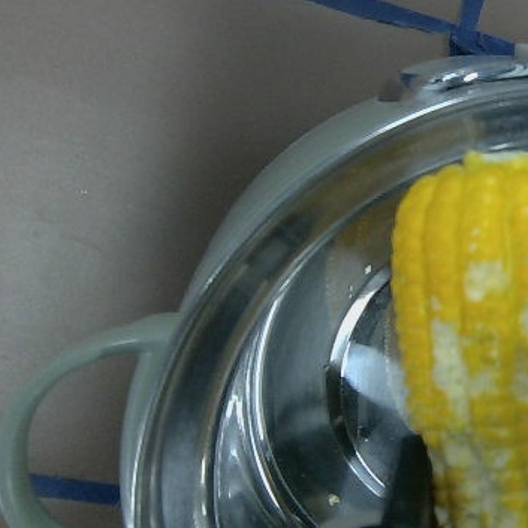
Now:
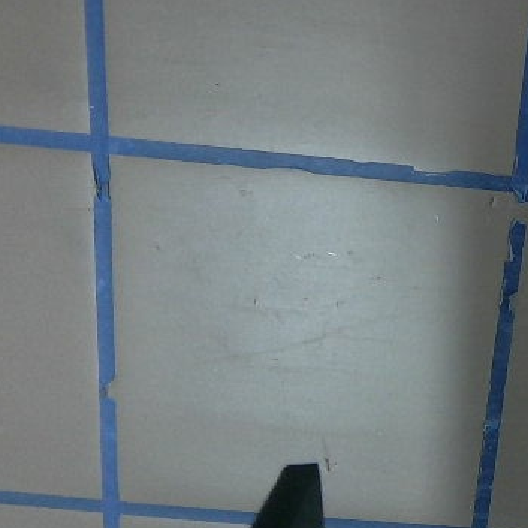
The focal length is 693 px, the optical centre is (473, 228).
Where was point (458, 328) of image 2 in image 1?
out of view
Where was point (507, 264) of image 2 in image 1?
out of view
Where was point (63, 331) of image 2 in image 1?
out of view
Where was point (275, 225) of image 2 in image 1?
out of view
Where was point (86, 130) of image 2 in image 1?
out of view
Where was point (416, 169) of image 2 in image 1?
out of view
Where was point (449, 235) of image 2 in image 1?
out of view
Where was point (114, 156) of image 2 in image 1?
out of view
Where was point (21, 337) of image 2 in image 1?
out of view
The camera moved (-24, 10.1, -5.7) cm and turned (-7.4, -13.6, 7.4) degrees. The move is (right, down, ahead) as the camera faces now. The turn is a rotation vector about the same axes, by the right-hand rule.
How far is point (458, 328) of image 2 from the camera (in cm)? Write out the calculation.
Same point in image 1: out of view, so can't triangulate
Estimated depth: about 41.9 cm
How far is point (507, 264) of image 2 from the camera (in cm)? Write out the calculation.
Same point in image 1: out of view, so can't triangulate
Estimated depth: about 40.9 cm
